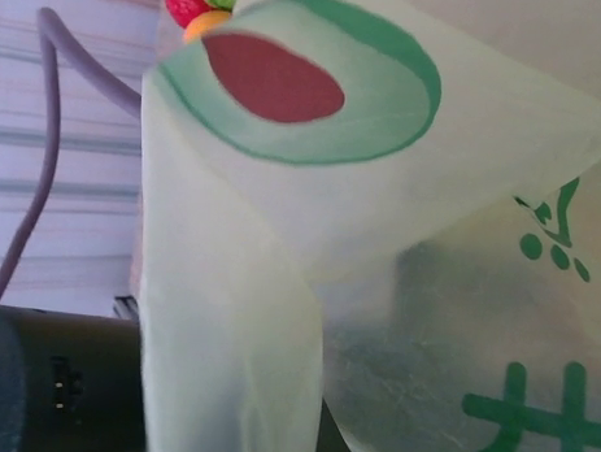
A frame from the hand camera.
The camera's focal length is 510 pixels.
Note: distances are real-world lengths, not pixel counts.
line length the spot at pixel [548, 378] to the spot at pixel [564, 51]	5.6 inches
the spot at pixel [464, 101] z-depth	9.2 inches
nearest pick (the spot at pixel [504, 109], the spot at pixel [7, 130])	the spot at pixel [504, 109]
